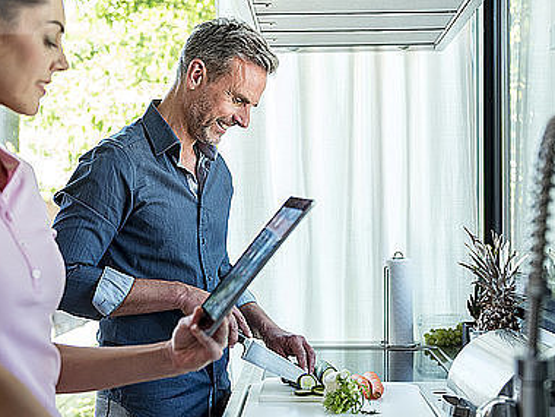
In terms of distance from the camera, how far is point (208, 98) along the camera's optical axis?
185 centimetres

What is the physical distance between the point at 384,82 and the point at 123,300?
4.13 feet

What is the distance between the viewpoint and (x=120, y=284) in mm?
1678

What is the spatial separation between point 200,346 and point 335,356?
1035mm

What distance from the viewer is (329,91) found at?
2694 millimetres

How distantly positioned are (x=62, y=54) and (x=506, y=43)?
1.59 meters

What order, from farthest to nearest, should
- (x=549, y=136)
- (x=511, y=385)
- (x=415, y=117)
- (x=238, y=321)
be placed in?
(x=415, y=117) → (x=238, y=321) → (x=511, y=385) → (x=549, y=136)

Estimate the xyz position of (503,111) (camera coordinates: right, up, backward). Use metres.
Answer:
(0.58, 0.25, -2.49)

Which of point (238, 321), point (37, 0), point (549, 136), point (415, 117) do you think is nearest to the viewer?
point (549, 136)

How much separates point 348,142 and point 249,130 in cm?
28

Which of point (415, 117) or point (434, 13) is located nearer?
point (434, 13)

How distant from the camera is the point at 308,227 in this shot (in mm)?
2682

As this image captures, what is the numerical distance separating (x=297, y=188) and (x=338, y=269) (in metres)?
0.25

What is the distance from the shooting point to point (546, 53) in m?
2.02

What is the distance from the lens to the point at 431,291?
2643 mm

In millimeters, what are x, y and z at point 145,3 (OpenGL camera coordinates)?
(-420, 649, -3086)

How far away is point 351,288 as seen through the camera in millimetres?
2686

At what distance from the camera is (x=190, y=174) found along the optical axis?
188 cm

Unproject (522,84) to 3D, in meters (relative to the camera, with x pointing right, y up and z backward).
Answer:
(0.57, 0.29, -2.26)

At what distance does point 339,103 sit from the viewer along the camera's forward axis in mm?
2690

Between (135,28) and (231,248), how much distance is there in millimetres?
863

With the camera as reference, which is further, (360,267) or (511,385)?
(360,267)

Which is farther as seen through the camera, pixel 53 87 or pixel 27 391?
pixel 53 87
